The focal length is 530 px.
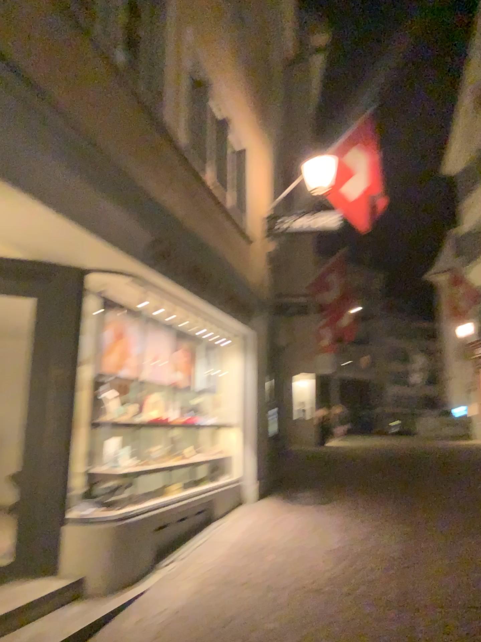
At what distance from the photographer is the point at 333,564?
4.63 metres

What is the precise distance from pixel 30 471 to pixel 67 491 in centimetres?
32

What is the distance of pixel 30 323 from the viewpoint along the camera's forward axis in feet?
13.6

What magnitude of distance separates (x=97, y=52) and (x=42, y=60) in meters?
1.04

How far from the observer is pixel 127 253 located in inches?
171

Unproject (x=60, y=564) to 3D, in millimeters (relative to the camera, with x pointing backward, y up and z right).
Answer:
(-3865, -1807, -1297)

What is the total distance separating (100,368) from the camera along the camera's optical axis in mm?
4797

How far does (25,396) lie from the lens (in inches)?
160

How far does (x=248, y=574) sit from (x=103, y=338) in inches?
93.3

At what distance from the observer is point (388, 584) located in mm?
4199

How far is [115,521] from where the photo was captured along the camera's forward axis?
426 centimetres

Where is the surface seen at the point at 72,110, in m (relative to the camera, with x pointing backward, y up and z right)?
(-3.67, 1.40, -1.14)

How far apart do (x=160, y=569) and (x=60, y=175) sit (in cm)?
328

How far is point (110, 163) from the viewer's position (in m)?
4.16

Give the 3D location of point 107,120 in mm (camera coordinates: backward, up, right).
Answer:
(-4152, 1503, -1024)

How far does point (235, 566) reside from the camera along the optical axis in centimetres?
457
